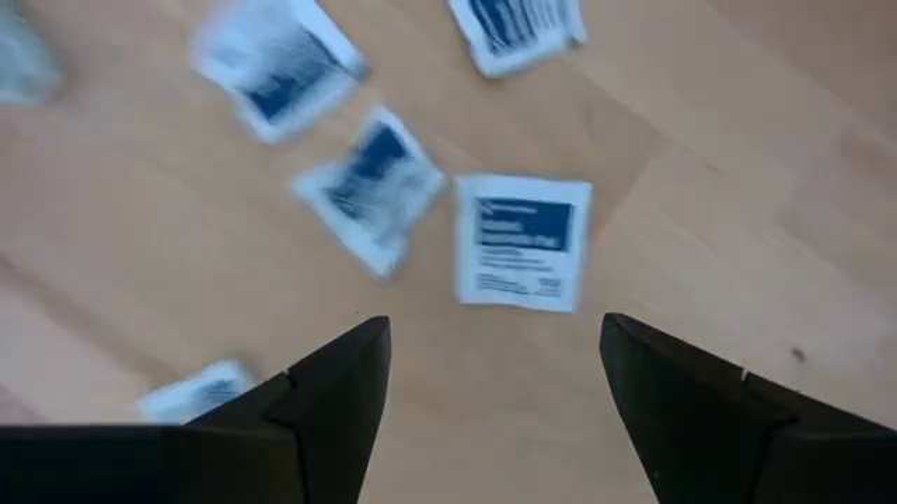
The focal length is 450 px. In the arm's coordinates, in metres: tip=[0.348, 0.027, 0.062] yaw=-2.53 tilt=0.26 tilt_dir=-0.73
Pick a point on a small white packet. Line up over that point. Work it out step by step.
Small white packet: at (522, 226)
Where the gripper would land: (488, 286)
Error right in the image ~ 0.012 m
Error up in the image ~ 0.023 m
Image right, in the arm's axes = (cos(yaw), sin(yaw)) = (cos(-2.53), sin(-2.53)) = (-0.819, -0.574)
Image up, in the arm's axes = (-sin(yaw), cos(yaw)) = (0.574, -0.819)
Move = error right * image right + error up * image up = 0.012 * (-0.819, -0.574) + 0.023 * (0.574, -0.819) = (0.003, -0.026) m
Goal = tip + move = (0.348, 0.027) + (0.003, -0.026) = (0.351, 0.001) m
Length of the move = sqrt(0.003**2 + (-0.026)**2) = 0.026 m
Lined up before moving (within 0.02 m)? 0.026 >= 0.02, so no
